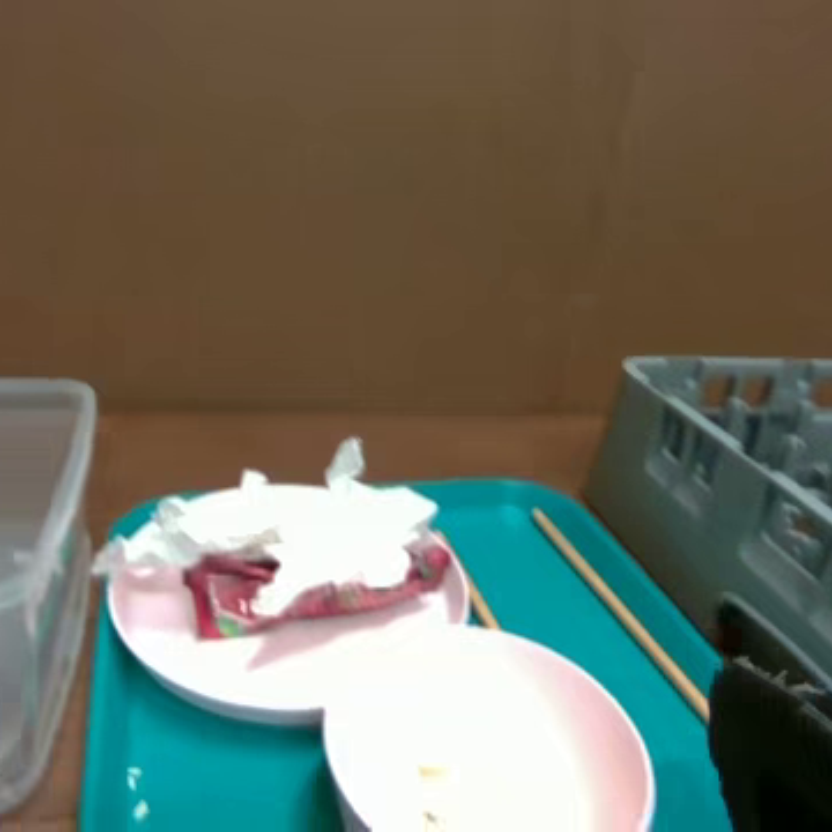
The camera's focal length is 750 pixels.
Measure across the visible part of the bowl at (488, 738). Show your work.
Physical span ≈ 11.9 cm
Opposite edges: (324, 728), (634, 728)
Apparent span = 634 − 324 = 310 px
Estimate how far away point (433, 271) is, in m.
0.619
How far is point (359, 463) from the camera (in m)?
0.399
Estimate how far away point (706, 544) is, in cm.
42.6
